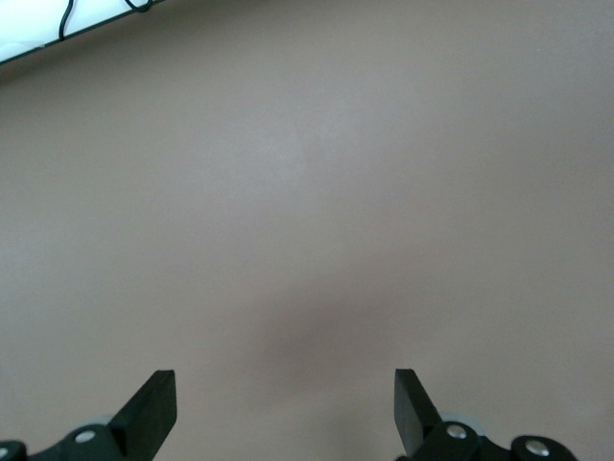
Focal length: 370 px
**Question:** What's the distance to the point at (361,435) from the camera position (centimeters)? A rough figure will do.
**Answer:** around 66 cm

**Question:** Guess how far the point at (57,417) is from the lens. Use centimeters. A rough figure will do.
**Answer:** around 66 cm

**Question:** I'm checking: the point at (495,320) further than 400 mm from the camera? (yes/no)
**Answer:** yes

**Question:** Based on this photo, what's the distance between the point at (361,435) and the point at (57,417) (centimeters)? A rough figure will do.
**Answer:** around 55 cm

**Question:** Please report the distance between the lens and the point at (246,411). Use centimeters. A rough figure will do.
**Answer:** around 66 cm

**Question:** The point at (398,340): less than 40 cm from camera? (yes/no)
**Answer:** no

